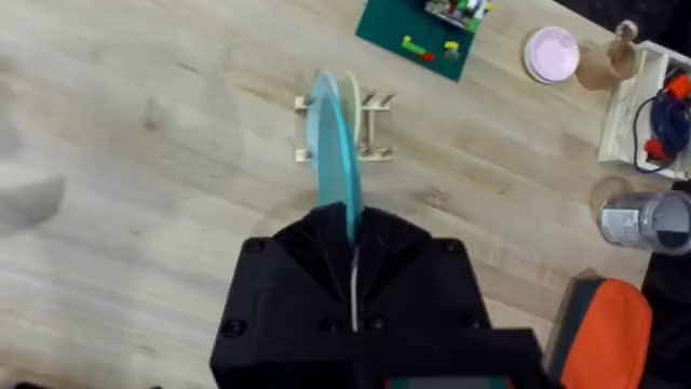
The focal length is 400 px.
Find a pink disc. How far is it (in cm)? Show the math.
Pixel: (553, 54)
Edge pixels: (532, 37), (574, 70)
Span in the image = sqrt((574 - 532)^2 + (70 - 37)^2) = 53 px
Real span: about 8.0 cm
Distance = focal length * real span / span in the image = 400 * 8.0 / 53 = 60.4 cm
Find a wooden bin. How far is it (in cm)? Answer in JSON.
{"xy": [633, 103], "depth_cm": 59.2}
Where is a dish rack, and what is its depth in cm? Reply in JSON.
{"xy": [371, 137], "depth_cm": 52.9}
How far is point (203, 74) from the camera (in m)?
0.50
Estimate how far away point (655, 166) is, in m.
0.58
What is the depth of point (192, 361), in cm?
48.7
